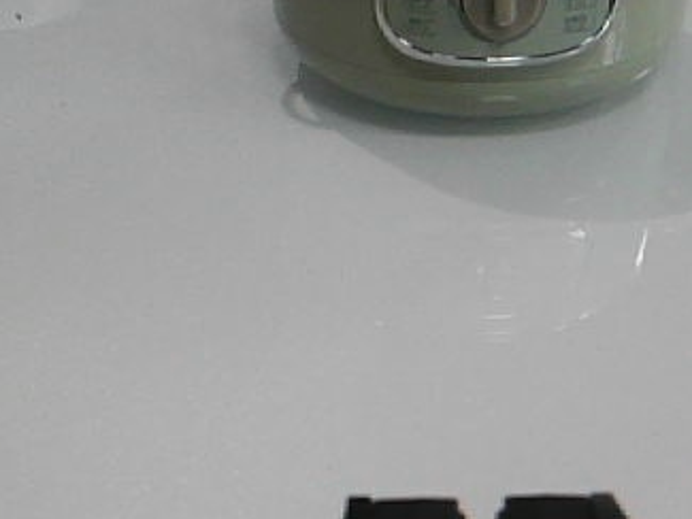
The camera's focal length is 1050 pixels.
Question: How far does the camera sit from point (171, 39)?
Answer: Approx. 699 mm

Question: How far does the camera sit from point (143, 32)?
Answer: Approx. 710 mm

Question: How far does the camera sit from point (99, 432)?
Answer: Approx. 403 mm

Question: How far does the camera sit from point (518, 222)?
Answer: Approx. 505 mm

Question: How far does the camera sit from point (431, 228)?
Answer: Approx. 505 mm

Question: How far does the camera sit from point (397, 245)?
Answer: Approx. 494 mm

